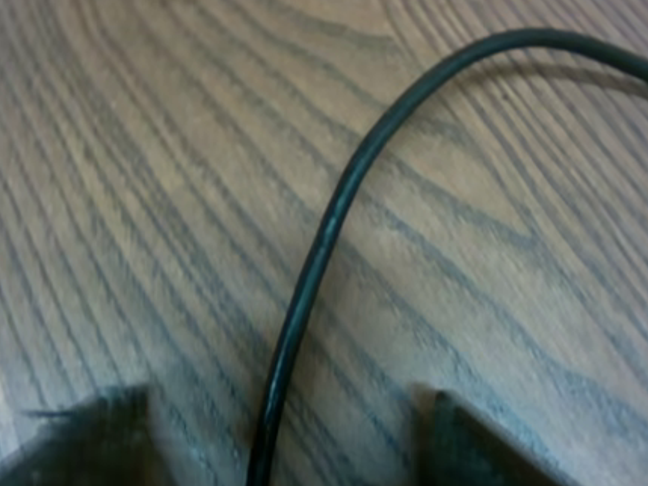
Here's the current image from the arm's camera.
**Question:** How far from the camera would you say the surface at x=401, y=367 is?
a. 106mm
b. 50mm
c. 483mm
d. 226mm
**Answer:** a

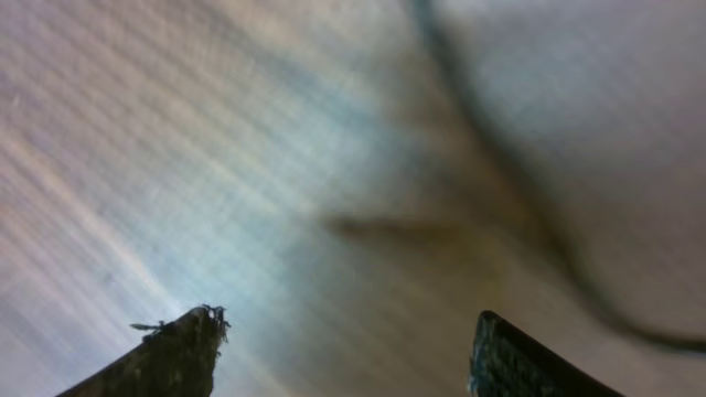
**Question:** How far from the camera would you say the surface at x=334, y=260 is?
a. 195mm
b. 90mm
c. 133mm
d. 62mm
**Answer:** c

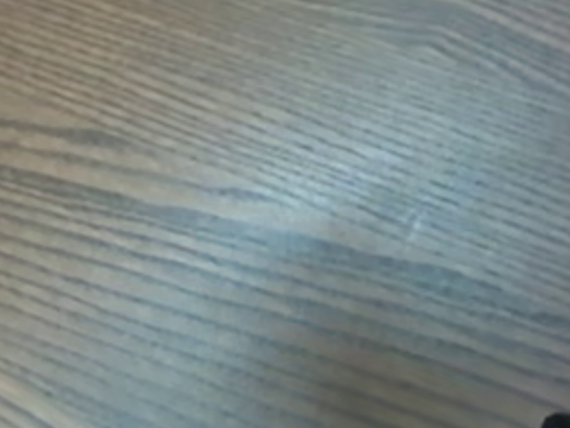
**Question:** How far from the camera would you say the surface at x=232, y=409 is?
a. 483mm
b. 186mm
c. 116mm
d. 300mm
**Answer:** d

